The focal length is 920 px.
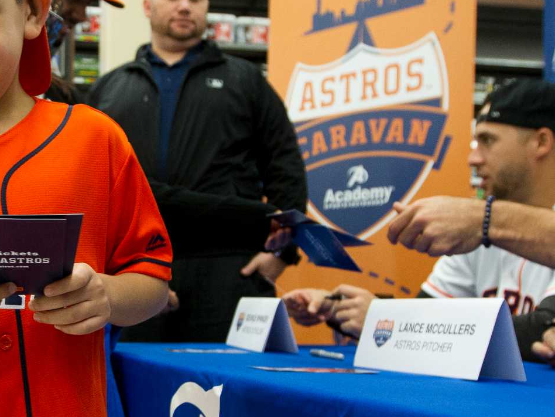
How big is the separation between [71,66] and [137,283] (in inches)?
139

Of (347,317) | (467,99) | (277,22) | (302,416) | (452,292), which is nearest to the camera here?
(302,416)

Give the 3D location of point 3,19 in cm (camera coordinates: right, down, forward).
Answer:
(-26, -18, 86)

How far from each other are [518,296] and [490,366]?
120 cm

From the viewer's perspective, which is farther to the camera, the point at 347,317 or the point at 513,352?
the point at 347,317

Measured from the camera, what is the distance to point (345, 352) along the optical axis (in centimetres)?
169

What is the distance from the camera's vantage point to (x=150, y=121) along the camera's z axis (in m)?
2.62

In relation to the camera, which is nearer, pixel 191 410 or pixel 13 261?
pixel 13 261

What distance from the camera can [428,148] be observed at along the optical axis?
379 centimetres

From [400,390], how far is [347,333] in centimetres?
95

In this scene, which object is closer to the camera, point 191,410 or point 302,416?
point 302,416

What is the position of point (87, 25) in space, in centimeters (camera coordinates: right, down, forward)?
(-110, -106, 533)

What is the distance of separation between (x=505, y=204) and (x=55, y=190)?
73 centimetres

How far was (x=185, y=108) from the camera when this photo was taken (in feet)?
8.65

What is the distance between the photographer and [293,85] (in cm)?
440

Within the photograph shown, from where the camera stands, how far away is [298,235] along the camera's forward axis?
1.49m

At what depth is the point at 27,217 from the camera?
2.16ft

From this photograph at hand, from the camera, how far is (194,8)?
2.73 metres

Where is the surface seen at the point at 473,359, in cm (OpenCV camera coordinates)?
(23, 18, 109)

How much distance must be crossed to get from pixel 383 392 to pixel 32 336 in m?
0.35

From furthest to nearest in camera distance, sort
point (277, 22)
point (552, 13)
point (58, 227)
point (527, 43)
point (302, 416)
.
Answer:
point (527, 43)
point (277, 22)
point (552, 13)
point (302, 416)
point (58, 227)

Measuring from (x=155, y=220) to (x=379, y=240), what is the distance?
2969 mm

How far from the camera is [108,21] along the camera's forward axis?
13.2ft
